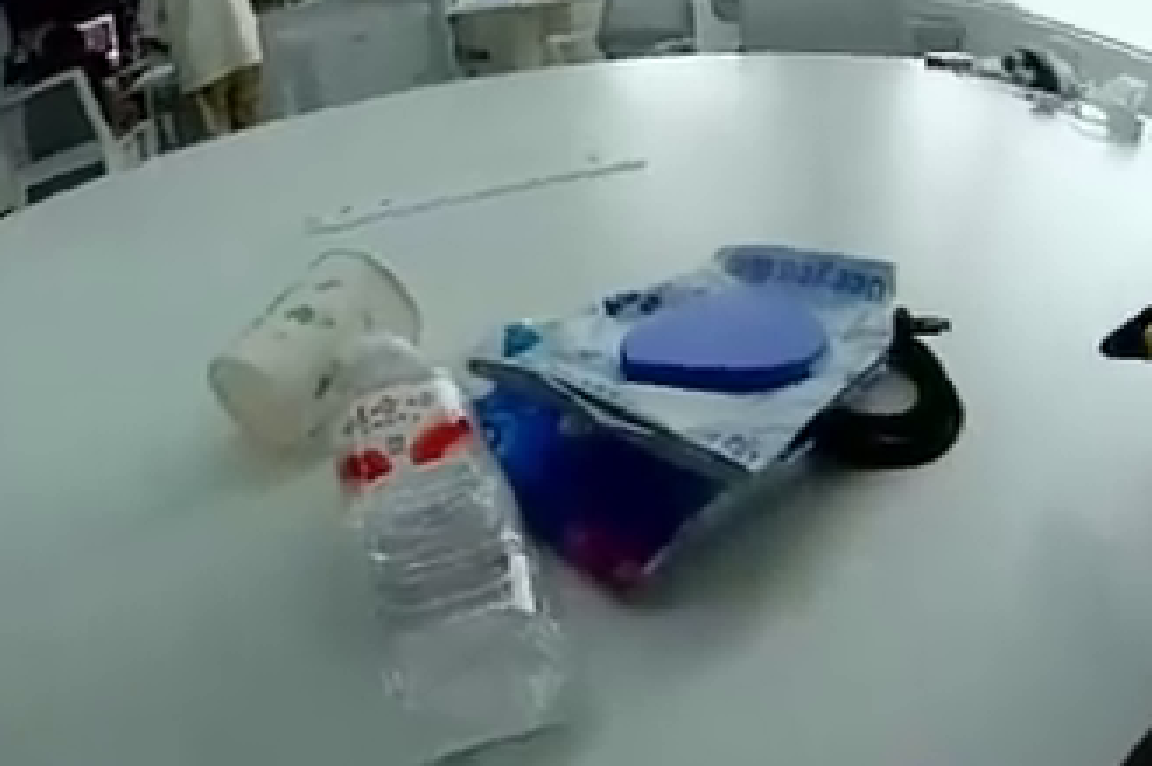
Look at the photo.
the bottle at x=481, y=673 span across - 4.4 centimetres
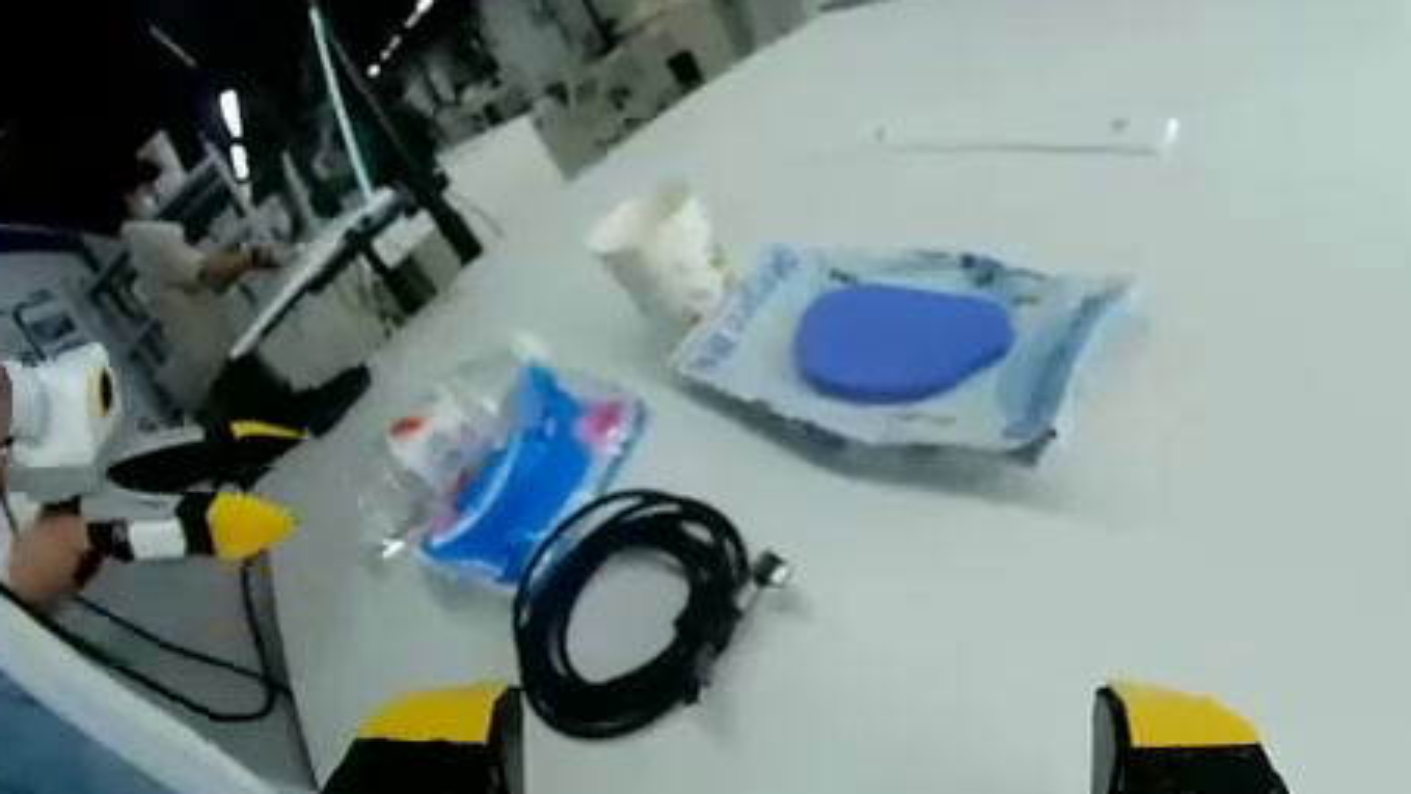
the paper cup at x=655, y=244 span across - 5.6 centimetres
